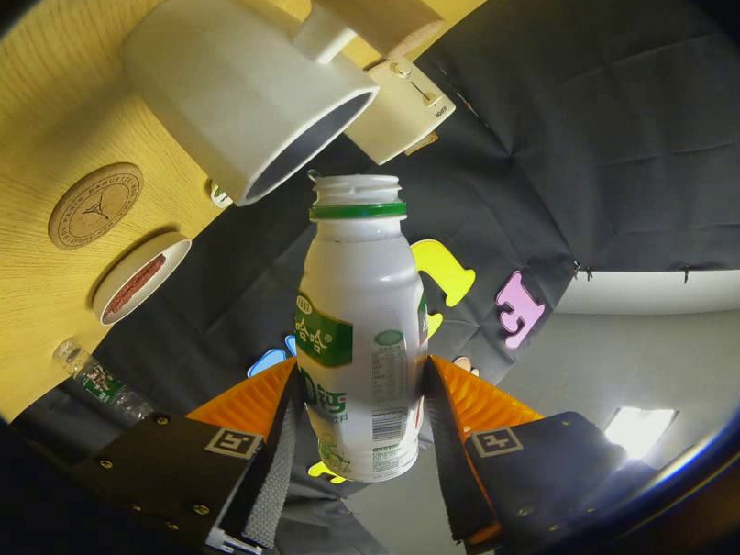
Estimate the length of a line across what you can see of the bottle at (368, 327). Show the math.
Physical size ≈ 5.1 cm
Edges: (295, 327), (425, 327)
Apparent size = 425 - 295 = 130 px
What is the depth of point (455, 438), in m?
0.07
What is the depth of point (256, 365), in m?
0.78
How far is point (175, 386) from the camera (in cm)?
66.7
